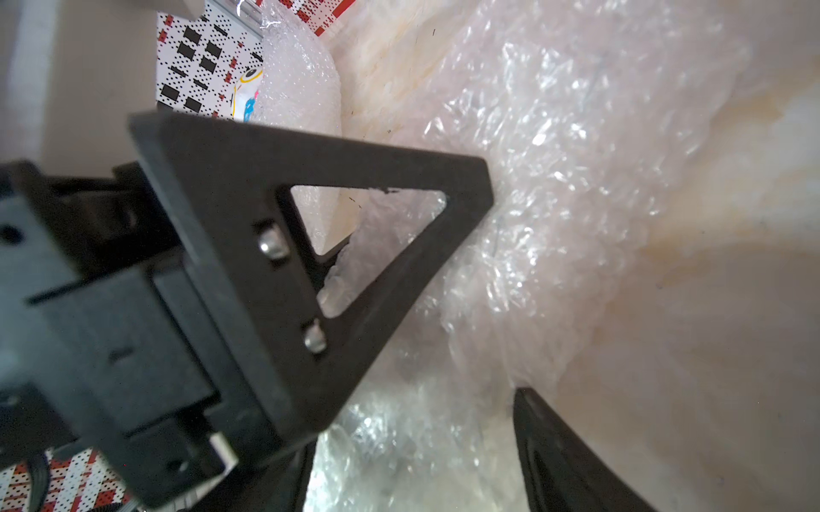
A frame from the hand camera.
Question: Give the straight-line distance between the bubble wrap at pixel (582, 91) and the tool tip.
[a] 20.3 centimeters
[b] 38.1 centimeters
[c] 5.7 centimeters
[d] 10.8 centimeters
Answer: d

